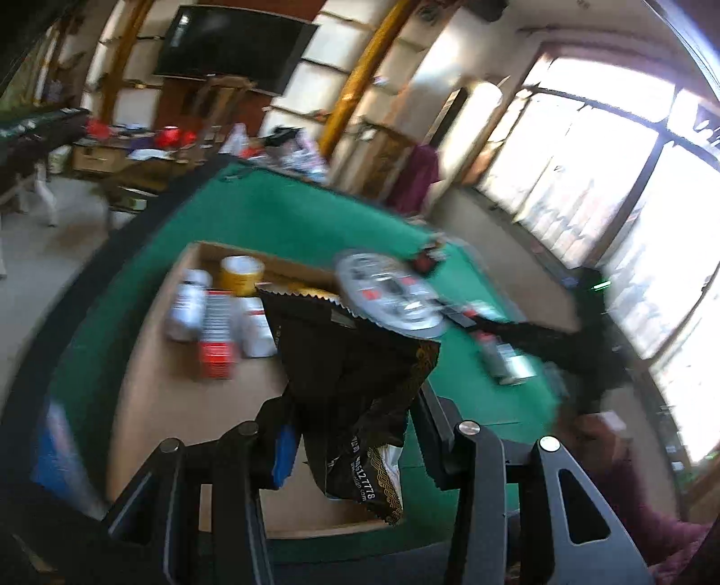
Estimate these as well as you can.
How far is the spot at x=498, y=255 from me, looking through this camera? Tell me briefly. The spot at x=498, y=255 sits about 158.5 cm away.
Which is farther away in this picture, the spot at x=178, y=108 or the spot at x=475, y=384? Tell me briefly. The spot at x=178, y=108 is further.
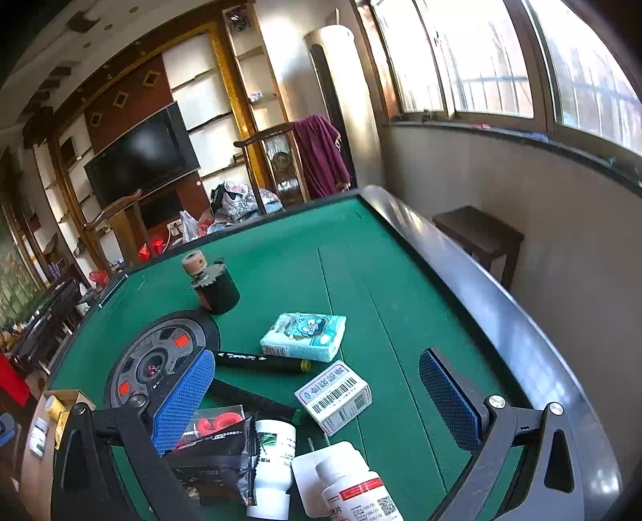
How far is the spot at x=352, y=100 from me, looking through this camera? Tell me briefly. The spot at x=352, y=100 sits about 143.0 cm away.
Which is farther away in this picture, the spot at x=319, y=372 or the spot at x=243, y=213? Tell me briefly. The spot at x=243, y=213 is further.
